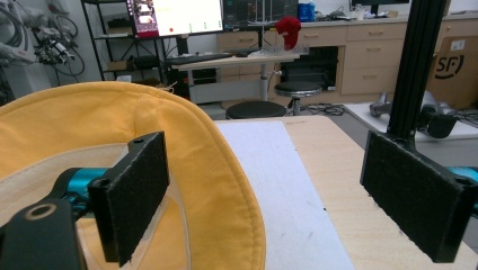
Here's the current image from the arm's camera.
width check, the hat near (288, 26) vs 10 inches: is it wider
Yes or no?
no
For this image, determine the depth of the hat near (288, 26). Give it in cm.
The distance from the camera to the hat near (288, 26) is 152.6 centimeters.
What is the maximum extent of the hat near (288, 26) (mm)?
The estimated length of the hat near (288, 26) is 183 millimeters.
